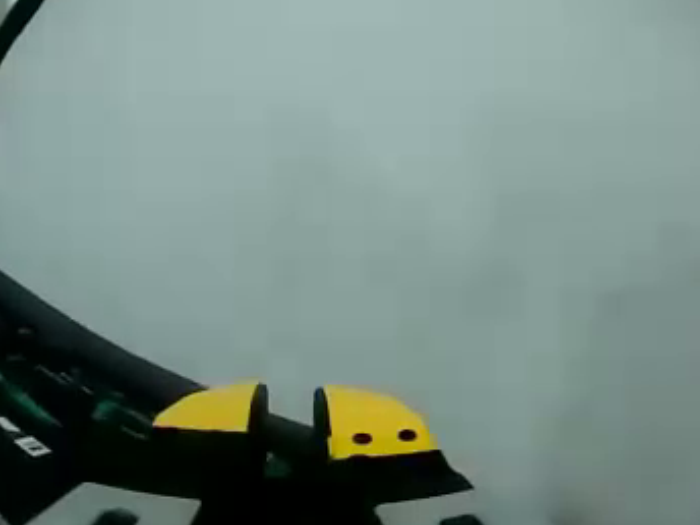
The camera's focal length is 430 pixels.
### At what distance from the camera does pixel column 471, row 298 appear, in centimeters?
61.3 cm

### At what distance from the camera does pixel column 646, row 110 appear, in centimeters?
63.8 cm

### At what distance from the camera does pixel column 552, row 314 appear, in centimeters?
60.3 cm

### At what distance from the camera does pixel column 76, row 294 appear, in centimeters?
63.9 cm

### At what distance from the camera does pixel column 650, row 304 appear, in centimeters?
59.0 cm

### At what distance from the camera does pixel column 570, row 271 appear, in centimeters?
60.9 cm

